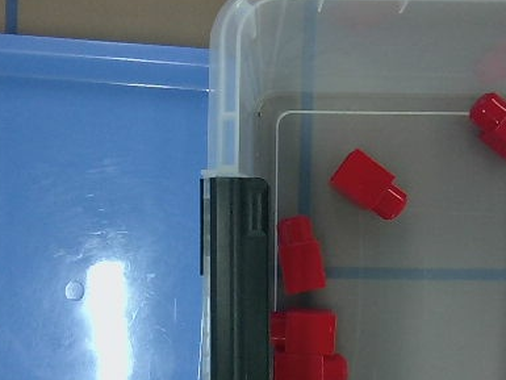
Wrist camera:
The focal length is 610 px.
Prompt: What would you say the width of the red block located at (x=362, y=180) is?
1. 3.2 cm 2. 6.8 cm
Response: 1. 3.2 cm

